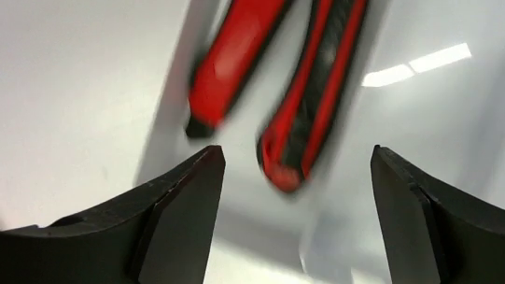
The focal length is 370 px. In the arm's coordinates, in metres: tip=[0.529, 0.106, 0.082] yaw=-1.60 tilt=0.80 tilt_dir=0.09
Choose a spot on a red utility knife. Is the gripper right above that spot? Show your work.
Red utility knife: pixel (254, 21)
Spot straight below the gripper: (309, 134)
Error right in the picture ≈ -0.031 m
Error up in the picture ≈ 0.063 m
Picture right, in the arm's axes = (cos(yaw), sin(yaw)) = (cos(-1.60), sin(-1.60)) = (-0.029, -1.000)
Picture up, in the arm's axes = (-sin(yaw), cos(yaw)) = (1.000, -0.029)
Move = error right × picture right + error up × picture up = -0.031 × (-0.029, -1.000) + 0.063 × (1.000, -0.029) = (0.064, 0.029) m
Goal = tip + move = (0.529, 0.106) + (0.064, 0.029) = (0.593, 0.135) m
Distance to move = √(0.064² + 0.029²) = 0.070 m
Lined up (within 0.02 m)? 0.070 ≥ 0.02, so no
